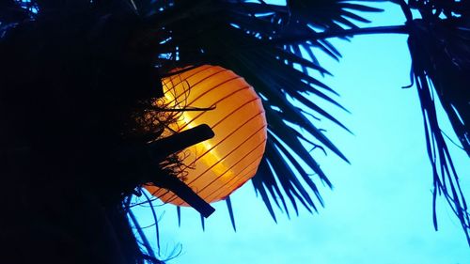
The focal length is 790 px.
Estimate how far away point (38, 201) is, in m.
1.60
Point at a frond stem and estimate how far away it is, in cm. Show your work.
Location: (340, 34)
Endpoints: (267, 41), (406, 26)
Span in pixels = √((406 - 267)² + (41 - 26)²) = 140 px
Actual span ≈ 38.1 cm
Depth = focal length × actual span / span in pixels = 790 × 38.1 / 140 = 215.0 cm
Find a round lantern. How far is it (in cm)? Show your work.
Location: (227, 129)
Endpoints: (214, 67), (216, 200)
Span in pixels = √((216 - 214)² + (200 - 67)²) = 133 px
Actual span ≈ 32.9 cm
Depth = focal length × actual span / span in pixels = 790 × 32.9 / 133 = 195.4 cm
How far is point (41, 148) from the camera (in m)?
1.65
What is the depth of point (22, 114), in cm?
166.3
